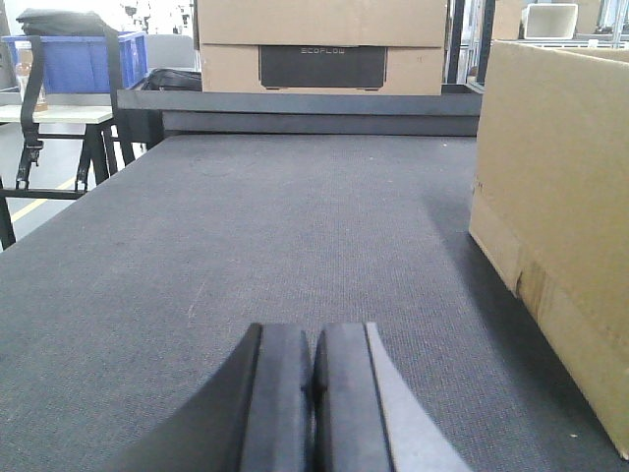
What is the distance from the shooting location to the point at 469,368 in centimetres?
34.0

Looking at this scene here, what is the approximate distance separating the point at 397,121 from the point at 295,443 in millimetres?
949

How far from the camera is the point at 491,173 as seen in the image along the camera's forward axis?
46.6 centimetres

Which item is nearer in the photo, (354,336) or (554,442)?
(354,336)

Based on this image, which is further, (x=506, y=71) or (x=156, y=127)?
(x=156, y=127)

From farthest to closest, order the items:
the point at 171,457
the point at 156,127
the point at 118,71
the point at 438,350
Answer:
the point at 118,71
the point at 156,127
the point at 438,350
the point at 171,457

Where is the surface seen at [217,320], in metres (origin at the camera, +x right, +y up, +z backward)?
(-0.069, -0.085, -0.393)

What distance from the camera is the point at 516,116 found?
40.5 centimetres

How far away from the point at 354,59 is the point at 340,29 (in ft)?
0.199

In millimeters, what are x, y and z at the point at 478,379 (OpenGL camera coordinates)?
(118, -111, -330)

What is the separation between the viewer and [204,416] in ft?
0.249

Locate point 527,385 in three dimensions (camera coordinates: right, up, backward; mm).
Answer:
(148, -113, -324)

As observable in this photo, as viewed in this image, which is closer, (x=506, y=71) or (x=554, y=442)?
(x=554, y=442)

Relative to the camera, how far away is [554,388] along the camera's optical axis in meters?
0.322

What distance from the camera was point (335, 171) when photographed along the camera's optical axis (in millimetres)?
770

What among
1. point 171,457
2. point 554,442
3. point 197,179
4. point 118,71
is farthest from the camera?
point 118,71

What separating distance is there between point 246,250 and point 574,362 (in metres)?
0.312

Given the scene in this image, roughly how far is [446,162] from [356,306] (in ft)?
1.542

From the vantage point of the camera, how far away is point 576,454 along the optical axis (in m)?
0.273

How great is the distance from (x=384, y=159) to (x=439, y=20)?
315mm

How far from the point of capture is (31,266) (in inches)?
19.05

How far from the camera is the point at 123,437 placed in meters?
0.286

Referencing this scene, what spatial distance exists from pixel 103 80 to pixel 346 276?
1.334 meters
